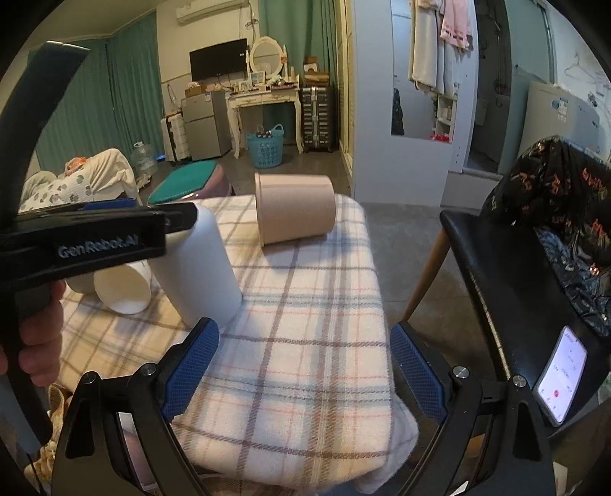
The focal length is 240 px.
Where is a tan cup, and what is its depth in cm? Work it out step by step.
Location: (296, 207)
Opposite edges: (256, 210), (334, 203)
Size in pixels = sqrt((334 - 256)^2 + (210 - 203)^2) = 78 px
Actual size ≈ 8.8 cm
Depth = focal length * actual size / size in pixels = 240 * 8.8 / 78 = 27.1 cm
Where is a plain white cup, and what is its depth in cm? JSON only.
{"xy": [122, 286], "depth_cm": 19.7}
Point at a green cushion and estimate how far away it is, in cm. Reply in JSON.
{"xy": [189, 178], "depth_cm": 66.2}
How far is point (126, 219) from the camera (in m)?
0.073
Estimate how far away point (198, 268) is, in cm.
16.6
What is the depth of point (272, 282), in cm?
24.7
